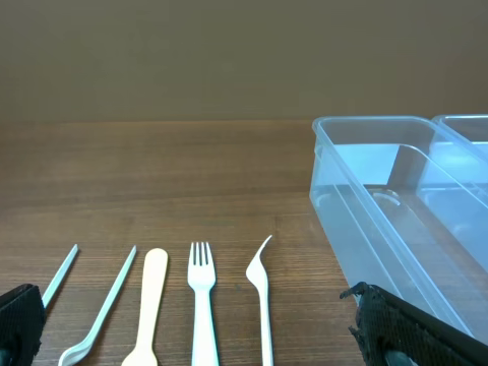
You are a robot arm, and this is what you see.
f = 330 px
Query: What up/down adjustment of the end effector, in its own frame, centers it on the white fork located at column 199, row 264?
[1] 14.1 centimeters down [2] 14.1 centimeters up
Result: [1] 14.1 centimeters down
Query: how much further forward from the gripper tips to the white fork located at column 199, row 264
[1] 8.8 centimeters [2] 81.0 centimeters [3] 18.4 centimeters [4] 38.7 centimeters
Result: [3] 18.4 centimeters
